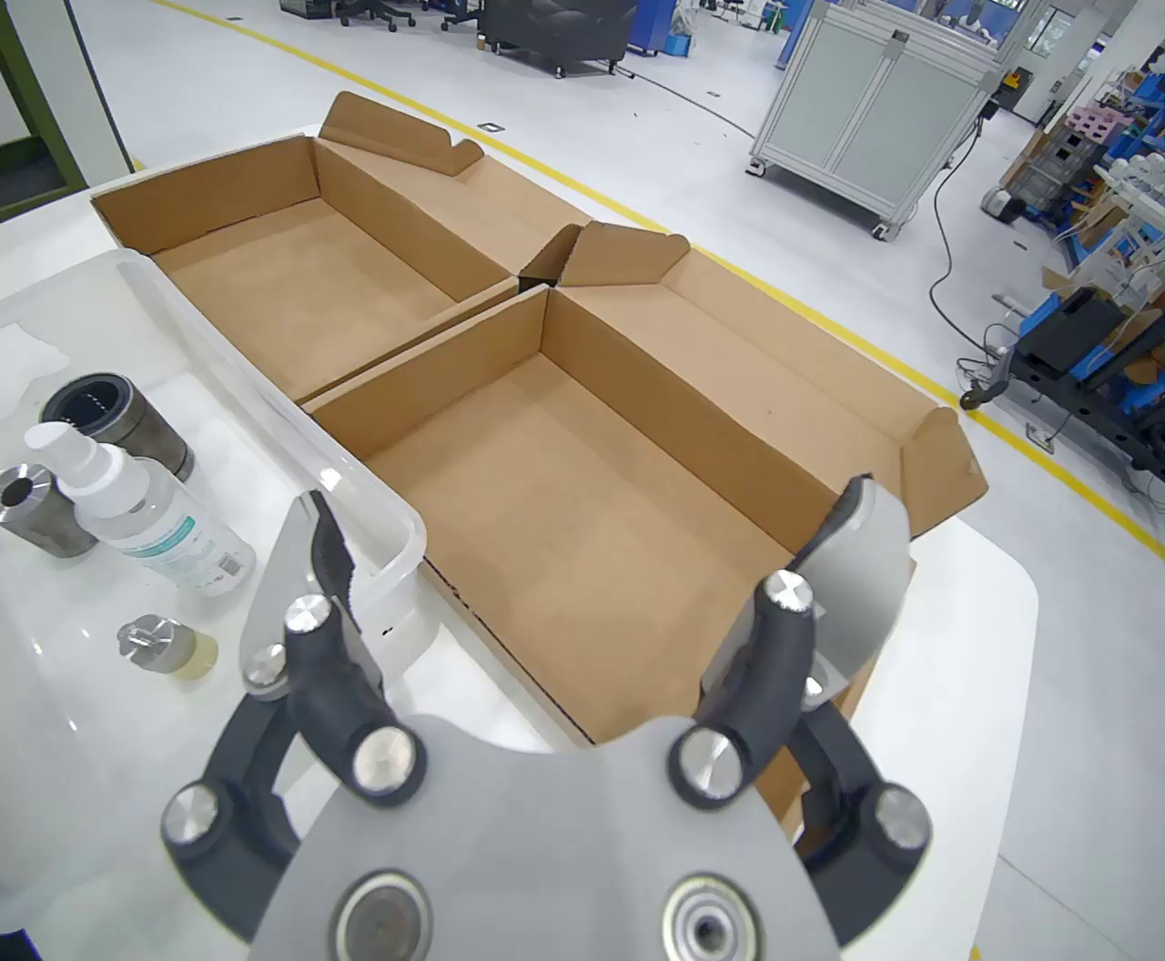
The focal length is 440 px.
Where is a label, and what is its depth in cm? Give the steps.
Location: (187, 545)
Opposite edges: (163, 574), (210, 518)
Span in pixels = √((210 − 163)² + (574 − 518)²) = 73 px
True span ≈ 3.5 cm
Depth = focal length × true span ÷ span in pixels = 440 × 3.5 ÷ 73 = 21.1 cm
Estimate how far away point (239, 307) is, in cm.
37.8
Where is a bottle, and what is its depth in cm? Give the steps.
Location: (131, 501)
Opposite edges: (111, 545), (161, 465)
Span in pixels = √((161 − 111)² + (545 − 465)²) = 94 px
True span ≈ 4.0 cm
Depth = focal length × true span ÷ span in pixels = 440 × 4.0 ÷ 94 = 18.7 cm
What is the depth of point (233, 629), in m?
0.249
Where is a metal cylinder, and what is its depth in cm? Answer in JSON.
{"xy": [106, 409], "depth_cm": 25.4}
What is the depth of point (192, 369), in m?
0.336
